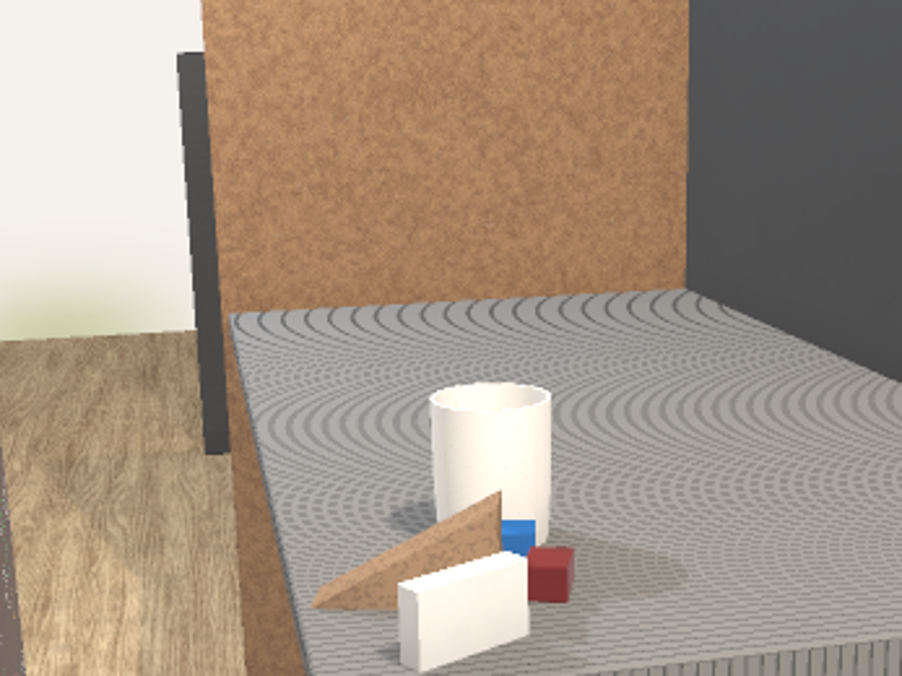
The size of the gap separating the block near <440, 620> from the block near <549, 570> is 4 centimeters.
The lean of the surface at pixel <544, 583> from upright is 0°.
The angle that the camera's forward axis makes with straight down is 79°.
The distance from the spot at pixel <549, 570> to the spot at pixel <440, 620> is 12 centimeters.
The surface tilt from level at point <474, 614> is 90°.
